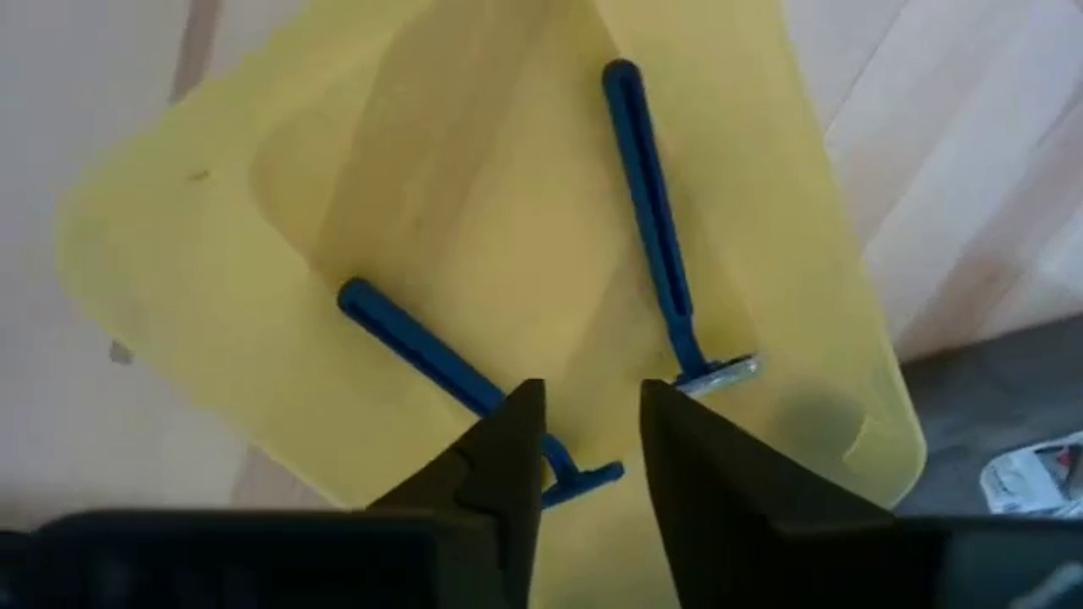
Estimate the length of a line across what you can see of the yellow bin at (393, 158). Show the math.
Real size: about 26.7 cm
Opposite edges: (80, 302), (874, 302)
Size in the image = 874 - 80 = 794 px
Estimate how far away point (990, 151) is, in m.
0.195
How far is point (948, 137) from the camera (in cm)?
19.0
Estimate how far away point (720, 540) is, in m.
0.069
